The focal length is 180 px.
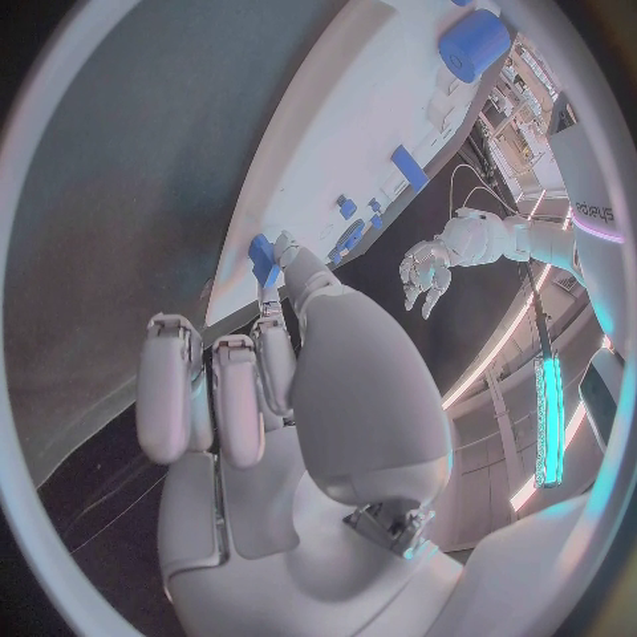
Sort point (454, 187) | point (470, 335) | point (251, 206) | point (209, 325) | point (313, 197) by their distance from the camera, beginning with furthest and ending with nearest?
point (470, 335) → point (454, 187) → point (209, 325) → point (313, 197) → point (251, 206)

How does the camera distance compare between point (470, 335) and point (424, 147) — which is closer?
point (424, 147)

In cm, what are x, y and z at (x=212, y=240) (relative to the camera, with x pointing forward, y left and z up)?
(9.7, 6.2, 3.8)

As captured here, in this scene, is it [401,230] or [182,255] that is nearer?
[182,255]

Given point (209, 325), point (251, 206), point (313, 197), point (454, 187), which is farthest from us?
point (454, 187)

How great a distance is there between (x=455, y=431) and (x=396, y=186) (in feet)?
9.72

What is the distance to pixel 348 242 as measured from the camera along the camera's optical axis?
0.29 m

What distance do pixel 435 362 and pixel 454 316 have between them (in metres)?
0.29

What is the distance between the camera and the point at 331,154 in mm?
84

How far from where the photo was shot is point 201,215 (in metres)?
0.08

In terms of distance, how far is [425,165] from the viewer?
0.897ft

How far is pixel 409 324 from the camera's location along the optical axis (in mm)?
1054

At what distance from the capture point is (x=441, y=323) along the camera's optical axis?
3.278 feet

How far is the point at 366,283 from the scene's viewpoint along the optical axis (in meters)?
1.00

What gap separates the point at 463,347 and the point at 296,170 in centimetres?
143.8

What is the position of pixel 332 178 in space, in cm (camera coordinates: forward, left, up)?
(10.7, -1.3, 7.5)

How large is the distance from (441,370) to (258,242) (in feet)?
4.60

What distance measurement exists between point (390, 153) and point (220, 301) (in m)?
0.19

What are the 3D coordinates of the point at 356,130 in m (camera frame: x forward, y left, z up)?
(0.078, -0.024, 0.084)

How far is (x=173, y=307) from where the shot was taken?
10.6cm

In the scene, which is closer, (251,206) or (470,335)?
(251,206)

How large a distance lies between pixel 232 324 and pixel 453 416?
3.00 metres

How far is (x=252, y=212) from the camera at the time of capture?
0.09 meters
